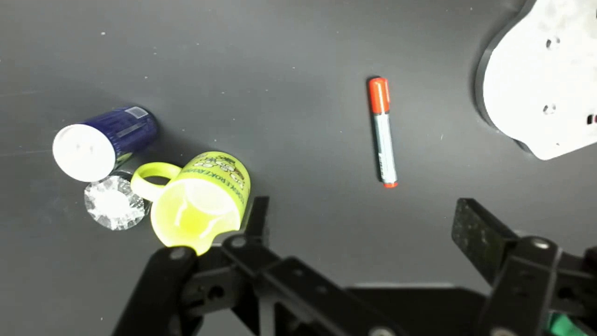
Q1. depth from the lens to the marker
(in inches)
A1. 15.7 inches

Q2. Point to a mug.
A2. (x=217, y=174)

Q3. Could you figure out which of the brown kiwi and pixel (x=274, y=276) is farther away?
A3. I don't see a brown kiwi.

